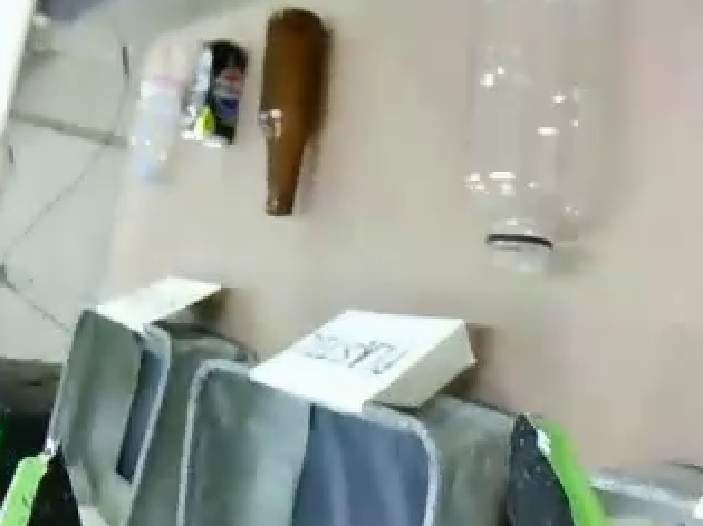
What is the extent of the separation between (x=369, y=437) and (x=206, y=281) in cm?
31.3

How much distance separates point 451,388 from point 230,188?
0.384 m

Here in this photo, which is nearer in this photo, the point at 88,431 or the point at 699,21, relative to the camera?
the point at 699,21

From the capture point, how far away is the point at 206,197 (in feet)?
2.898

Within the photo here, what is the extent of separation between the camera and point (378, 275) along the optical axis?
0.640m

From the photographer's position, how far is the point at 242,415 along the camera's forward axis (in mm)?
663

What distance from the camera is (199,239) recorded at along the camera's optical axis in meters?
0.879

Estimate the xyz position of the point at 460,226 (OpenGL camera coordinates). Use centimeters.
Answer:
(7.9, 2.6, -58.1)

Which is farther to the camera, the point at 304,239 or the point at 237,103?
the point at 237,103

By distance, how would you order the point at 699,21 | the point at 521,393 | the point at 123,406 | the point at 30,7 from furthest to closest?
the point at 30,7
the point at 123,406
the point at 521,393
the point at 699,21

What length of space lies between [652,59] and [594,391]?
0.671 ft

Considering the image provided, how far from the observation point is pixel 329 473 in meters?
0.639

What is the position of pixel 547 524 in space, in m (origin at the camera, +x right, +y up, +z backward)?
(0.033, -0.043, -0.128)

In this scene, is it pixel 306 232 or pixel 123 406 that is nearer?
pixel 306 232

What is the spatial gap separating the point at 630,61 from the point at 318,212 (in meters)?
0.322

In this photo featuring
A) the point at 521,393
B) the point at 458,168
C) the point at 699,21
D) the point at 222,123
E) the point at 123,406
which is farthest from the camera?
the point at 123,406

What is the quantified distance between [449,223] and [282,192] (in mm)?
188

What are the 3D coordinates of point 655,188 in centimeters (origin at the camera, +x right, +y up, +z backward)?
(18.0, 4.4, -46.0)

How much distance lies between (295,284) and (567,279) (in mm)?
290

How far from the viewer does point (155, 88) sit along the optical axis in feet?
3.094

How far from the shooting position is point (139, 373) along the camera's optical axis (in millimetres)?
932

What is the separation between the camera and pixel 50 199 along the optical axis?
2.680 metres

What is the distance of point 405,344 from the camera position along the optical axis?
525mm
